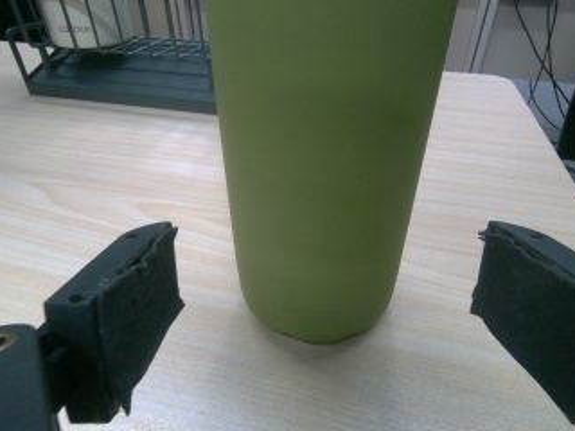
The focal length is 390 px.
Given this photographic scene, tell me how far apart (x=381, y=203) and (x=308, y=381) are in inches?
2.99

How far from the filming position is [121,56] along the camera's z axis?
418mm

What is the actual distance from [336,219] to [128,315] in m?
0.069

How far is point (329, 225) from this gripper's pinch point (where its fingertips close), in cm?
1.3

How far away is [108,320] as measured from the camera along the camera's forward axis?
0.221ft

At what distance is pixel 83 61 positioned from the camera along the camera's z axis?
0.421m

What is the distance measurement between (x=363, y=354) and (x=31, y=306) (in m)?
0.152

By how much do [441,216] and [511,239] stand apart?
15.6 centimetres

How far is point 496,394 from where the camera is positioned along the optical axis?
0.478 feet

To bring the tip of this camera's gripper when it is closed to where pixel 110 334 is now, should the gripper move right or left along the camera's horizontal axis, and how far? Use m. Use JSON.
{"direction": "left", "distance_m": 0.040}

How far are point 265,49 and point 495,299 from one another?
0.081 m

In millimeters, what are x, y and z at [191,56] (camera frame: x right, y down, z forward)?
(-100, -165, 405)

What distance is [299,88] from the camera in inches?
3.90

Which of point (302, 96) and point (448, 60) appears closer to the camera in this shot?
point (302, 96)

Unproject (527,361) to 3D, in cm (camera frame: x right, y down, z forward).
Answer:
(5.1, 3.1, 8.1)

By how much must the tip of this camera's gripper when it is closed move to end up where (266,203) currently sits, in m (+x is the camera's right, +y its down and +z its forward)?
(-0.016, -0.010, 0.013)

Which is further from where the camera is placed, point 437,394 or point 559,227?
point 559,227

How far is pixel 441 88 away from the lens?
1.383ft

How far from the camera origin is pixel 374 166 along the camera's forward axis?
0.113 m

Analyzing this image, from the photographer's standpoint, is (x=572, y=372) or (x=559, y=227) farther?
(x=559, y=227)

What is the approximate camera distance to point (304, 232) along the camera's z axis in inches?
4.98

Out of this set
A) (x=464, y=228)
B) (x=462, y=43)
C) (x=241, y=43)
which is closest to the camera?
(x=241, y=43)

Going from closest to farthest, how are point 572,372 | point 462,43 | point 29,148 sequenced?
point 572,372 < point 29,148 < point 462,43

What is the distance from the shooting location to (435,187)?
0.262 metres

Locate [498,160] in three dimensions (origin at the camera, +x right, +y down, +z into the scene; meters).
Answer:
(0.160, -0.041, 0.293)

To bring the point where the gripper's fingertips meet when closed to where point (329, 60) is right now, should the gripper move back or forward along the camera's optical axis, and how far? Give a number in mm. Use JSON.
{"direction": "back", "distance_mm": 18}

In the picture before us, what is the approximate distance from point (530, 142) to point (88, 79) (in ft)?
1.368
